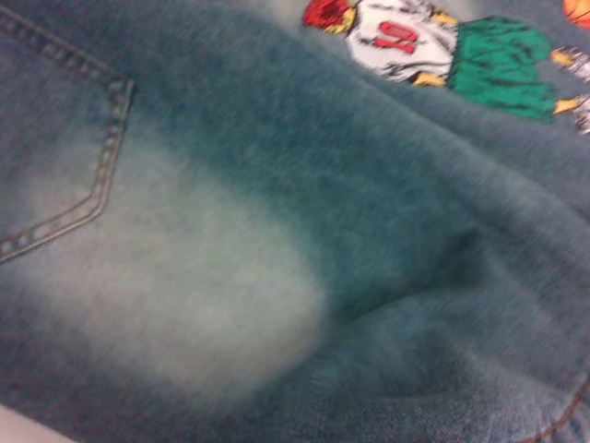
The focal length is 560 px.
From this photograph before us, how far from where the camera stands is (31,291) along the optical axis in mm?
237

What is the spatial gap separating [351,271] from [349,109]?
7.5 centimetres

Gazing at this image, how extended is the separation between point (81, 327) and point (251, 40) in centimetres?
14.8

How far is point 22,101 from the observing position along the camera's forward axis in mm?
259

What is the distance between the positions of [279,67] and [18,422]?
18.7 centimetres

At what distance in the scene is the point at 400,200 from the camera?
258 millimetres

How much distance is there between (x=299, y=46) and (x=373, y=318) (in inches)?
5.13

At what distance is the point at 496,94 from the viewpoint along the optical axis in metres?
0.277

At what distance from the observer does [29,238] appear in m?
0.243

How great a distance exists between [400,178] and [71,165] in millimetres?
149

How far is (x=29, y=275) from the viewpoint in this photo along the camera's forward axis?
0.239 metres

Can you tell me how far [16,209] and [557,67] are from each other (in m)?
0.267

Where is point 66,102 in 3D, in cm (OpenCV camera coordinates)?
(-10.8, -5.5, 26.0)

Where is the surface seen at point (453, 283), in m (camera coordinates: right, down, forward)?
(0.067, 0.027, 0.247)

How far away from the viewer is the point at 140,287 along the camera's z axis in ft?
0.797

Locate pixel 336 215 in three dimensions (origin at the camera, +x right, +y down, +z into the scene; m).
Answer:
(0.017, -0.003, 0.258)

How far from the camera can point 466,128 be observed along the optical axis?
0.268 metres

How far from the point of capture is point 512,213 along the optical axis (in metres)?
0.252
